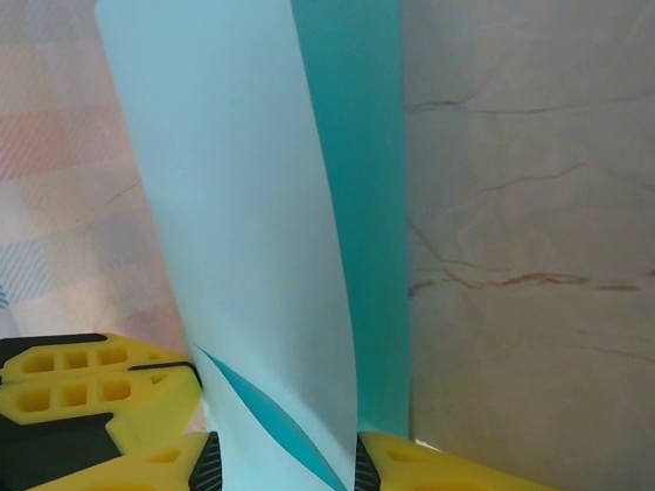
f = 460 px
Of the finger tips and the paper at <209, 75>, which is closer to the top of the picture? the paper at <209, 75>
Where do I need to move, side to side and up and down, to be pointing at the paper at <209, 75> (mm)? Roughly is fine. left 16, then up 69
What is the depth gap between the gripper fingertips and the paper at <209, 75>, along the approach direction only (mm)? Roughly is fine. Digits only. 38
